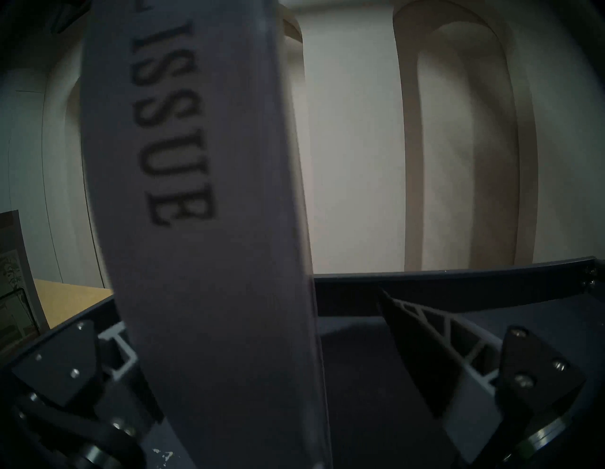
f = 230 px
The distance between the lens and the spot at x=476, y=144 is 122 cm.
The distance between the lens and the spot at x=350, y=326 is 26 cm.
The distance between the lens and the spot at x=499, y=299 is 24 cm.
The distance between the lens and the spot at x=461, y=72 is 116 cm.
The distance between the lens and the spot at x=330, y=124 is 119 cm.
The distance between the lens and the spot at x=442, y=145 is 127 cm.
The spot at x=317, y=54 has a depth from the camera of 112 cm.
Taking depth into account, the spot at x=442, y=145 and the spot at x=461, y=72 are 48 cm apart.
